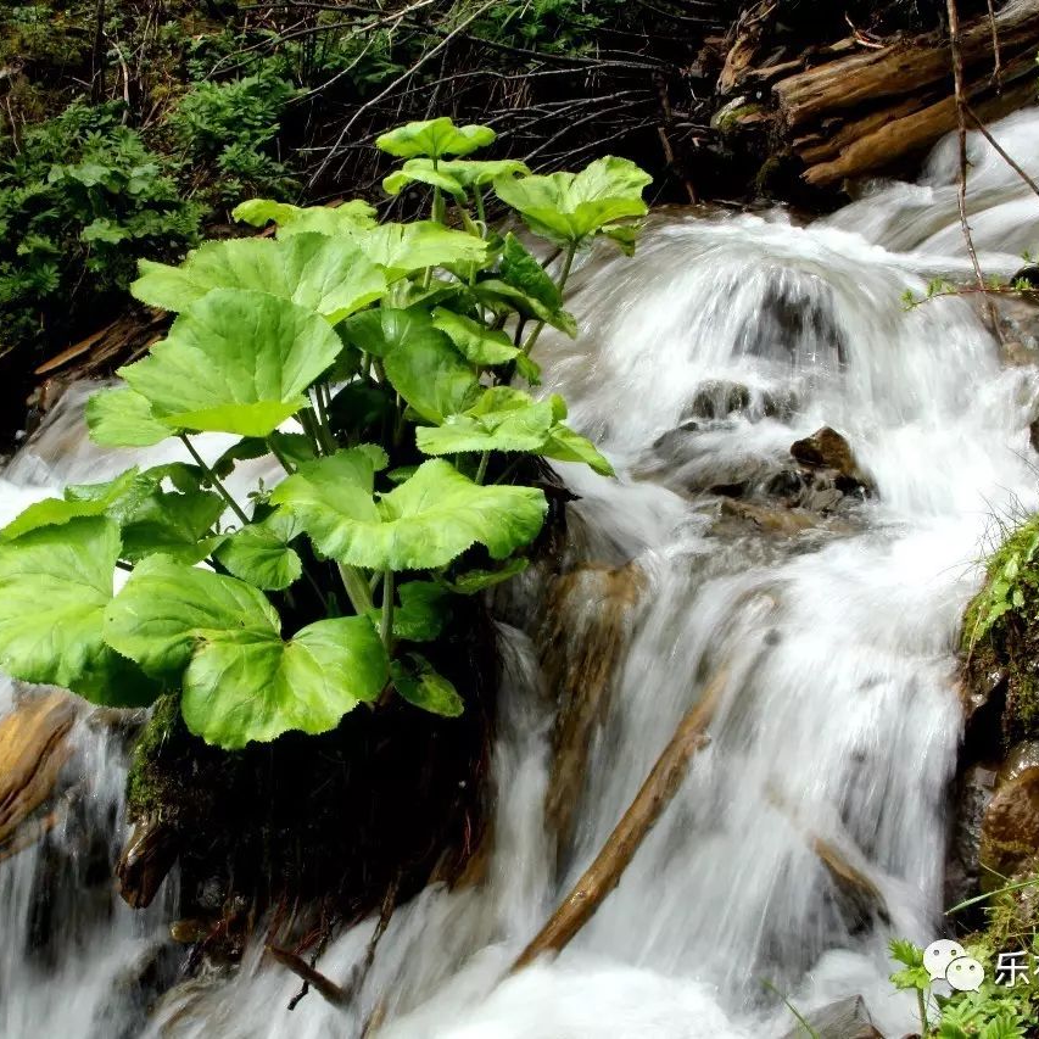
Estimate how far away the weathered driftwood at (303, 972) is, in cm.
237.5
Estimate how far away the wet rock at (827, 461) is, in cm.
363.1
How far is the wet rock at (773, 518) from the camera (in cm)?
343.6
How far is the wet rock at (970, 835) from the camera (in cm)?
228.5
